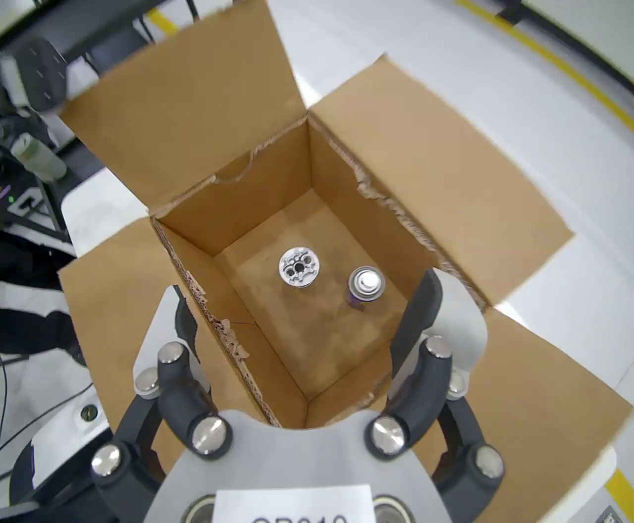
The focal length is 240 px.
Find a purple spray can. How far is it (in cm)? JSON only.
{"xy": [365, 283], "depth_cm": 28.8}
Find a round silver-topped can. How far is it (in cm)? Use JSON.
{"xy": [300, 266], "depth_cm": 34.9}
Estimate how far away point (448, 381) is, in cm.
6.9
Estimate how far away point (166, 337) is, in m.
0.09
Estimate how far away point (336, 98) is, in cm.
29.4
